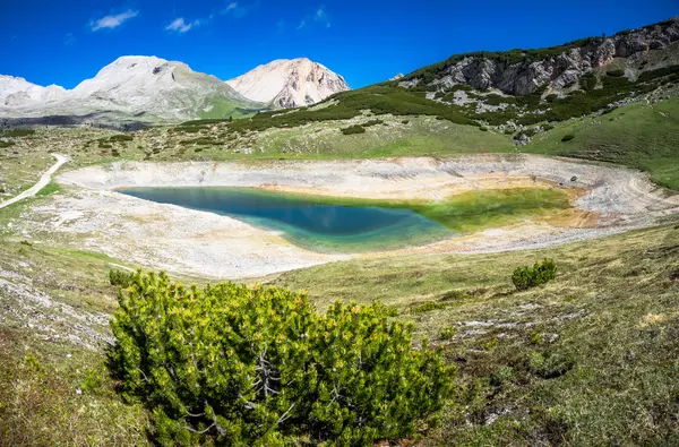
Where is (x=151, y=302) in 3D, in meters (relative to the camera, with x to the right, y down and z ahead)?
(-4.64, 1.95, 9.42)

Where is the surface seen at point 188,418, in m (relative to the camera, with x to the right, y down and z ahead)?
(-3.62, 4.66, 9.15)

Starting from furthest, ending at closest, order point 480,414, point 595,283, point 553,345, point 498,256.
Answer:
point 498,256 > point 595,283 > point 553,345 > point 480,414

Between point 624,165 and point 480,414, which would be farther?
point 624,165

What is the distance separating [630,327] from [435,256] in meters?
23.7

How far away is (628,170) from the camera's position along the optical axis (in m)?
65.1

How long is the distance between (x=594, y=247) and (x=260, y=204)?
51.9 m

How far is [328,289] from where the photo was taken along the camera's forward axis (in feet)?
89.6

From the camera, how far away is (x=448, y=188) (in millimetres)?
74750

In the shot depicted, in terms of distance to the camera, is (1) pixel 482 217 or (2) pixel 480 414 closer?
(2) pixel 480 414

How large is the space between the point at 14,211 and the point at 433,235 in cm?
5297

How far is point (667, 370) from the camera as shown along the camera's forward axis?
28.2ft

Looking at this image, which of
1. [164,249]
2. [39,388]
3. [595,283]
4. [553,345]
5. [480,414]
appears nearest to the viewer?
[39,388]

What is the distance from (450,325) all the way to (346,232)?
3344cm

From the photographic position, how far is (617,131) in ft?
247

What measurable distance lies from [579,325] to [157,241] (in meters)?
41.1

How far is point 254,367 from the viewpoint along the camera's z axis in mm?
8344

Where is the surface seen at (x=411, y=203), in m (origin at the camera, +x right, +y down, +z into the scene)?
(12.69, -3.60, 67.50)

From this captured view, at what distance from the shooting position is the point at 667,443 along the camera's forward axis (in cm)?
664

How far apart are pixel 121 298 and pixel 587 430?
10929 millimetres

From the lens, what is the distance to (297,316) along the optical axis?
9445 millimetres

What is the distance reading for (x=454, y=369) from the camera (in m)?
9.91

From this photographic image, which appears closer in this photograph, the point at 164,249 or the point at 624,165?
the point at 164,249
